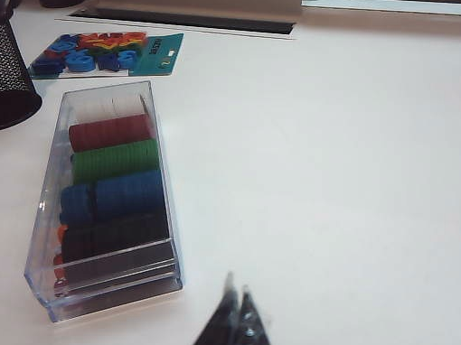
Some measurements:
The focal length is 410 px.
Along where the gripper points, the separation between its tips and the container at x=4, y=78 is 0.30 meters.
Relative to my fingers, the container at x=4, y=78 is on my left.
